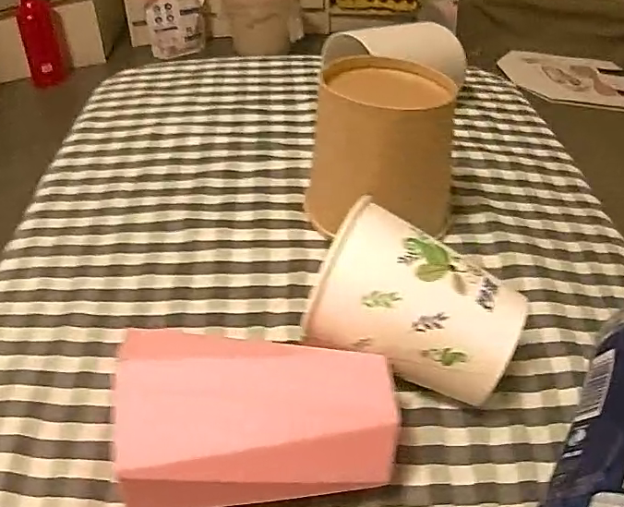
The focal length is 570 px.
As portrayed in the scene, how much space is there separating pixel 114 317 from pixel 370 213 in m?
0.14

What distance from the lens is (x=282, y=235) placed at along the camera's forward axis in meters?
0.33

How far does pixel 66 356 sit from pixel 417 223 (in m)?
0.20

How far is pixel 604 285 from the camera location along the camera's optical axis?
12.24 inches

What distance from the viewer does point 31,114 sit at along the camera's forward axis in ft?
5.25

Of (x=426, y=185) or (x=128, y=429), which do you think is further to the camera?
(x=426, y=185)

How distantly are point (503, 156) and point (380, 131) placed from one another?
17.1 cm

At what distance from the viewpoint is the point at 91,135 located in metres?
0.42

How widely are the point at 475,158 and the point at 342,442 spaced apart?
280 mm

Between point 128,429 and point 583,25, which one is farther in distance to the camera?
point 583,25

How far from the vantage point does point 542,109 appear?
0.94m

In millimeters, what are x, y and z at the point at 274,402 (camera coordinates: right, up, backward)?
(-12, -48, -180)

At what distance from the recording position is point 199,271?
0.30m

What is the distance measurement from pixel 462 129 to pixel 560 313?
0.20 meters

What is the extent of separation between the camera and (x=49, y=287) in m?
0.29

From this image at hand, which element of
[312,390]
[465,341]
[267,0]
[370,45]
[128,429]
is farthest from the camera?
[267,0]

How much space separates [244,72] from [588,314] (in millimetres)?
366

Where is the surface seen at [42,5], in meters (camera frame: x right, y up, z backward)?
(-0.834, 0.874, -1.613)

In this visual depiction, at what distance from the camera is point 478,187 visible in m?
0.38

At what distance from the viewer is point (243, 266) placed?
0.31 meters

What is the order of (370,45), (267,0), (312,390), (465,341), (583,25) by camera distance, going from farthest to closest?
(267,0), (583,25), (370,45), (465,341), (312,390)

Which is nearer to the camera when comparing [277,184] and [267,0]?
[277,184]

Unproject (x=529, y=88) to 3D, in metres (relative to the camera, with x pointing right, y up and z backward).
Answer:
(0.414, 0.330, -1.003)
